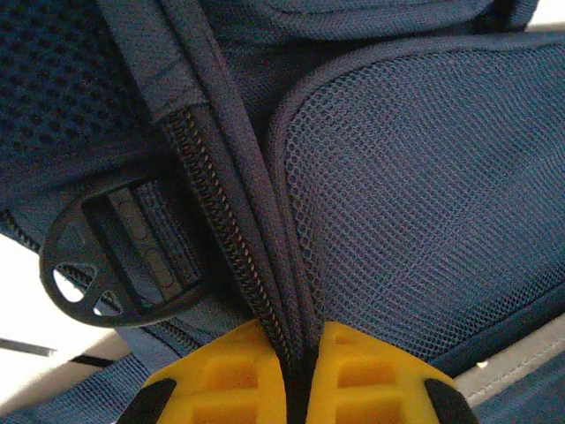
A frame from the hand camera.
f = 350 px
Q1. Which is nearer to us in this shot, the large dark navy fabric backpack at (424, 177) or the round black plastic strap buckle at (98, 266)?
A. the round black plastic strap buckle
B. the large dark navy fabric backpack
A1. A. the round black plastic strap buckle

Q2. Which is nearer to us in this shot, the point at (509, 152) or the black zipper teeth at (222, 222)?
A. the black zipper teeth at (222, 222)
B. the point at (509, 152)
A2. A. the black zipper teeth at (222, 222)

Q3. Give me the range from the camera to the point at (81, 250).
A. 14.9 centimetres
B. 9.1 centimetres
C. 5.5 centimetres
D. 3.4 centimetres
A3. B. 9.1 centimetres

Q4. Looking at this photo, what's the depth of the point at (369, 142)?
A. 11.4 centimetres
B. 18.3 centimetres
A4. A. 11.4 centimetres

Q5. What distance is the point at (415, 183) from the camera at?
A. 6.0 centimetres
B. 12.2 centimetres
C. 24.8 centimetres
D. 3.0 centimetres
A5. B. 12.2 centimetres

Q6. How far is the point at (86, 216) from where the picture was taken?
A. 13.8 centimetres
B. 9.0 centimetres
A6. B. 9.0 centimetres

